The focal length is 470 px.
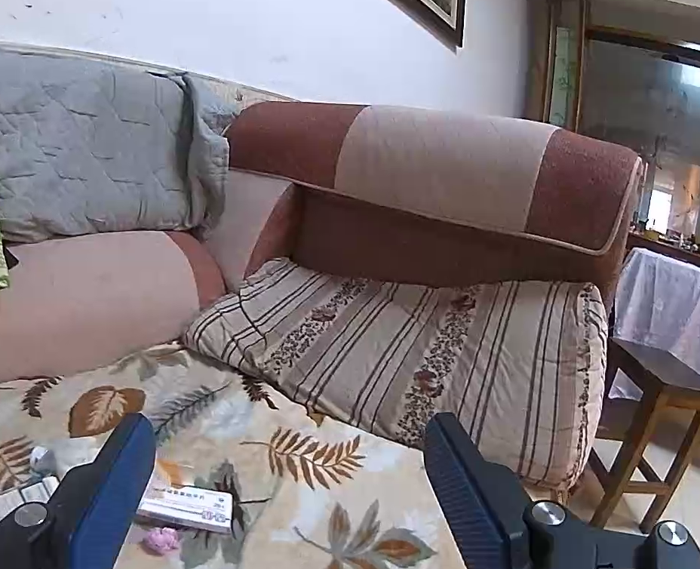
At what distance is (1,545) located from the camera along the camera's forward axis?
0.182 ft

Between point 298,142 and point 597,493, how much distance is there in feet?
4.417

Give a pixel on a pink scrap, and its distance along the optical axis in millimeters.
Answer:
(162, 543), 376 millimeters

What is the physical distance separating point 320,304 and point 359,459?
375mm

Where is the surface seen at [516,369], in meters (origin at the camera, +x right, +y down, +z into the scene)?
(0.249, 0.123, 0.650)

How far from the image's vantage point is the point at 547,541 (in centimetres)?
7.1

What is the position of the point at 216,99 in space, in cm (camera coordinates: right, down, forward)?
(-28.6, -41.2, 93.8)

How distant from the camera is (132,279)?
0.789m

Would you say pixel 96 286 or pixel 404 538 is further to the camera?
pixel 96 286

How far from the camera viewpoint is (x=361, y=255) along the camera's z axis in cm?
98.2

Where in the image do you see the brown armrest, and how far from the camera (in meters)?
[445, 189], 0.814 meters

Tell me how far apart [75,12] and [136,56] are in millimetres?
195

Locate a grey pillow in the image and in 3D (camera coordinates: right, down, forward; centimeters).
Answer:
(83,166), at (-49.0, -22.6, 74.3)

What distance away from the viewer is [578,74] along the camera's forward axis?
272.1cm

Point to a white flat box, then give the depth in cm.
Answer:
(188, 503), 42.4 cm

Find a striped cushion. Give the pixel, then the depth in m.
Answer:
[415, 355], 0.754 m

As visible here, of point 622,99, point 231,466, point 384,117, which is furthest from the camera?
point 622,99

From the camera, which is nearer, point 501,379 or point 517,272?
point 501,379

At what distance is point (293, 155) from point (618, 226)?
0.699 metres

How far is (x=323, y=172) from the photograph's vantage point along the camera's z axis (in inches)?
38.23

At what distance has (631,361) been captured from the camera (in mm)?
1099

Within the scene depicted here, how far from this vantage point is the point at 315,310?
886 mm
